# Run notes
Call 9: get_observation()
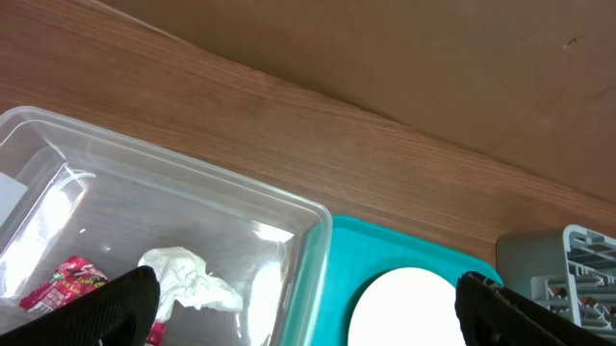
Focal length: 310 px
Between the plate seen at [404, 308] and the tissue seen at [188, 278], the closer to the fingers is the tissue.
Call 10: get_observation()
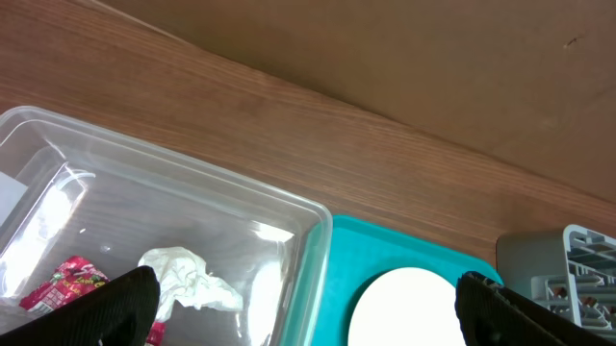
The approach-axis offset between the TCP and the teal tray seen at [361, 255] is 0.261 metres.
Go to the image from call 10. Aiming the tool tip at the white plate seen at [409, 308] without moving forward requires 0.134 metres to the right and 0.271 metres down.
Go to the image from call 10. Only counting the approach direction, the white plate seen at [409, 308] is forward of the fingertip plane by 0.223 metres.
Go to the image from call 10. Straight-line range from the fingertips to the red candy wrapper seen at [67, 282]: 0.319 metres.
